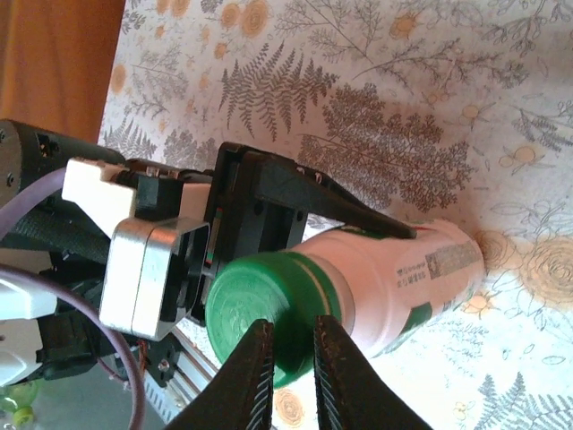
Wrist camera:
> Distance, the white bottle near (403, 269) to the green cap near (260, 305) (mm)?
I get 68 mm.
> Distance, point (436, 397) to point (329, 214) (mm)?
I get 195 mm.
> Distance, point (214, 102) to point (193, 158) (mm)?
I get 73 mm.
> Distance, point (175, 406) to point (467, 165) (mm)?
I get 440 mm.
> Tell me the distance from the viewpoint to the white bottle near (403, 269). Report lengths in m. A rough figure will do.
The depth is 0.14 m.
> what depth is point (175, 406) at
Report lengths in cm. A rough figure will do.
45 cm from the camera.
